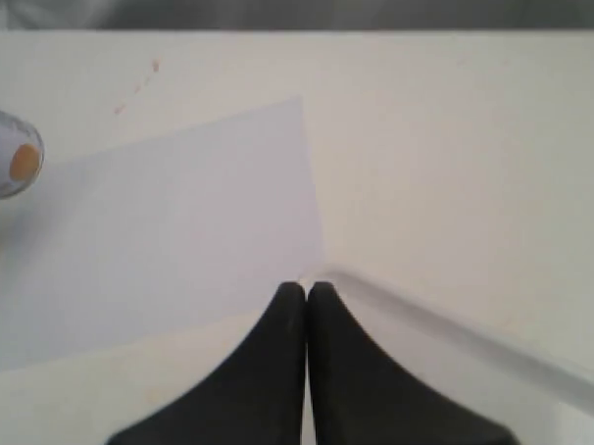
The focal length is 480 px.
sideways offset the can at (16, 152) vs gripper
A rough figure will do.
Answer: left 20 cm
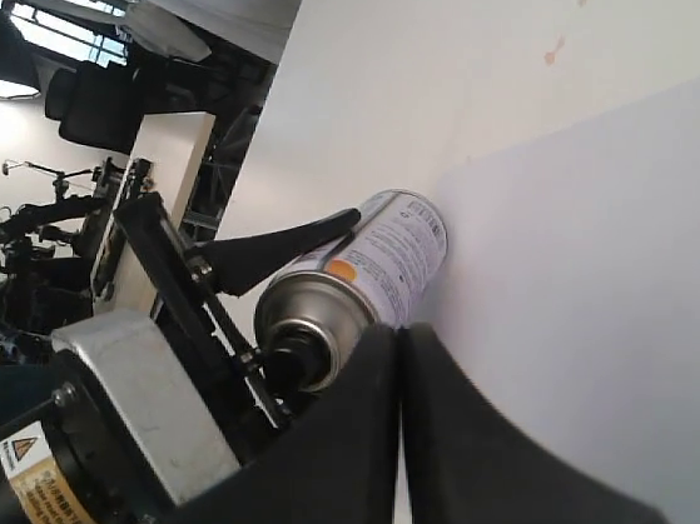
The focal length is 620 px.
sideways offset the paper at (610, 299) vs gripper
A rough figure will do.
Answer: right 9 cm
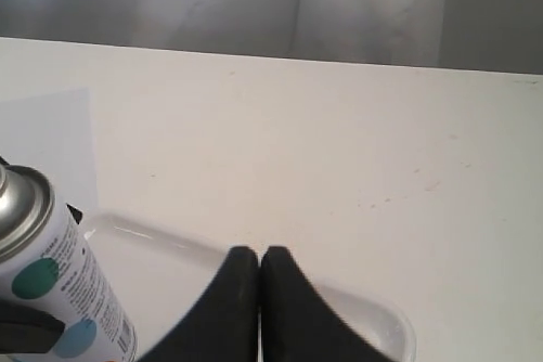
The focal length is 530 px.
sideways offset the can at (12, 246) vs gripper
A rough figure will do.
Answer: left 9 cm
